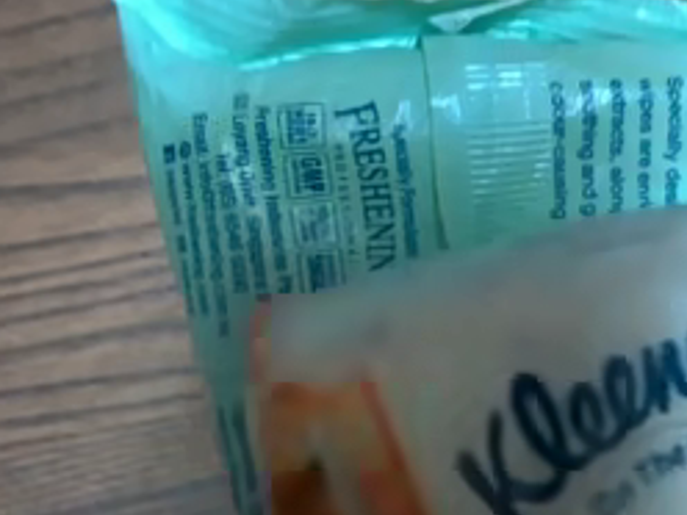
Figure out whether the spot at pixel (109, 300) or the spot at pixel (513, 23) is nearer the camera.
Closer: the spot at pixel (513, 23)
So is the spot at pixel (483, 67) further from the camera than 3 centimeters, would you say? Return a boolean.
True
How much distance lies between the teal wipes pack near (455, 123) and the spot at pixel (403, 297), point to point? (Unit: centimeters)
It comes to 1.6 centimeters.
